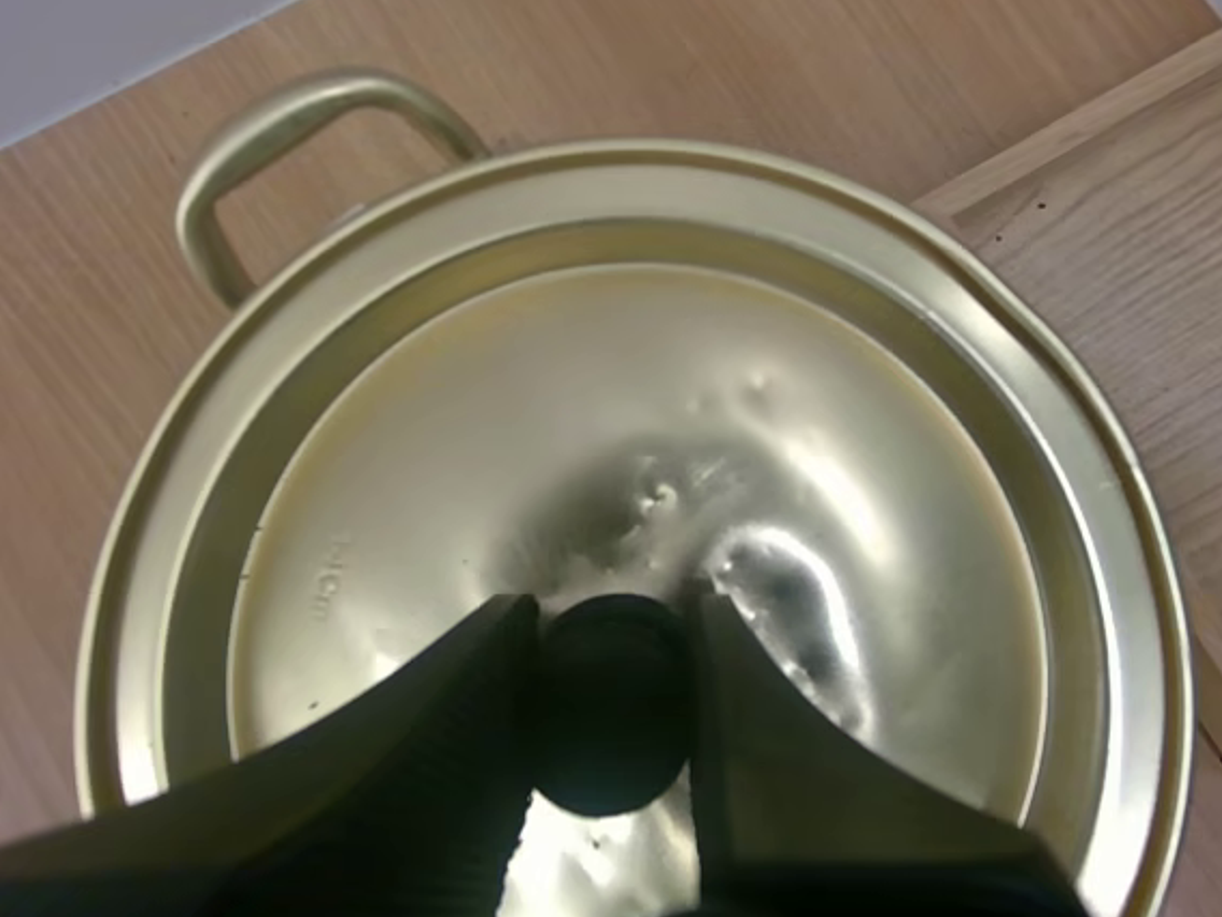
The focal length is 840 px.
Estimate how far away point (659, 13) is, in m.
0.238
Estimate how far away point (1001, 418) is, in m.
0.134
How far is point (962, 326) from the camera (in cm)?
13.3
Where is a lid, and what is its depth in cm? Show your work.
Location: (573, 373)
Edge pixels: (152, 447), (1171, 570)
Size in the image = √((1171 − 152)² + (570 − 447)²) = 1026 px
Physical size ≈ 16.4 cm
Distance from the camera = focal length × physical size / size in the image = 840 × 16.4 / 1026 = 13.4 cm
